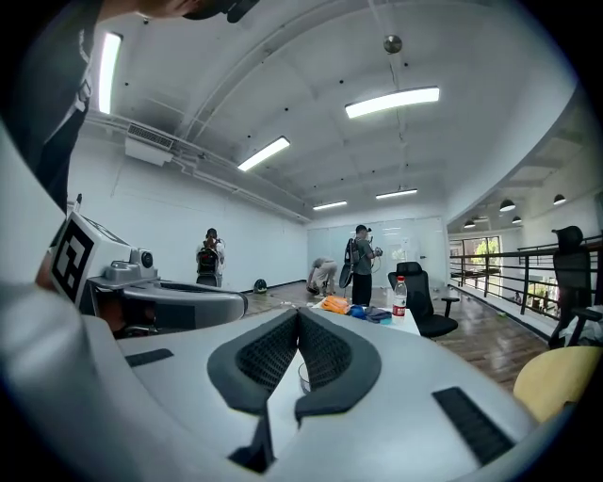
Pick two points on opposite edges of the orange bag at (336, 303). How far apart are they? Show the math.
Actual size ≈ 14.3 cm
Endpoints: (324, 301), (349, 307)
Apparent size = √((349 - 324)² + (307 - 301)²) = 26 px
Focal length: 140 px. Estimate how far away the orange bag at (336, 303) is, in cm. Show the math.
Depth = focal length · actual size / apparent size = 140 · 14.3 / 26 = 77.0 cm
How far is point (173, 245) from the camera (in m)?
2.684
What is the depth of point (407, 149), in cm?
292.0
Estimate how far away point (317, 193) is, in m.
5.573
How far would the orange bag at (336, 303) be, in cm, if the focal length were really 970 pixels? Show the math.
Depth = focal length · actual size / apparent size = 970 · 14.3 / 26 = 533.5 cm
